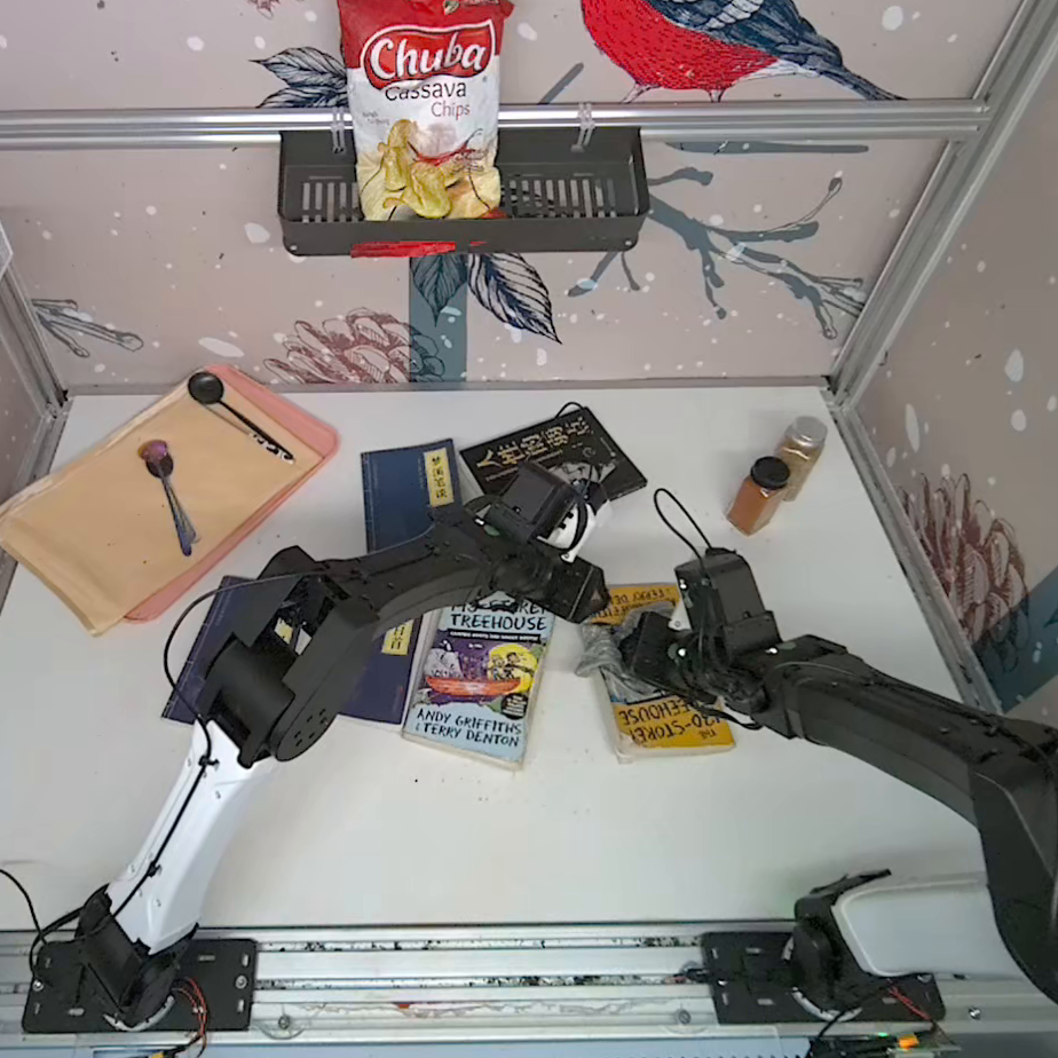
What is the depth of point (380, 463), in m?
1.132
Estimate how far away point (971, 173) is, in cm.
97.7
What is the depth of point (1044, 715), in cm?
89.9
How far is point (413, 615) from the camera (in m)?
0.652
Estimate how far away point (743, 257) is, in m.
1.148
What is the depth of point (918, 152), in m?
1.029
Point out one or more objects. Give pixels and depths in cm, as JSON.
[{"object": "black spoon", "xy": [206, 388], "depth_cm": 121.4}, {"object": "brown spice jar", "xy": [756, 499], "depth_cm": 101.7}, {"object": "tan spice jar", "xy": [799, 444], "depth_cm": 103.0}, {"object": "red cassava chips bag", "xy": [429, 101], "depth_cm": 83.1}, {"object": "iridescent purple spoon", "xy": [158, 458], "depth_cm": 113.6}]
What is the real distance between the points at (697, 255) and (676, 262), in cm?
3.0
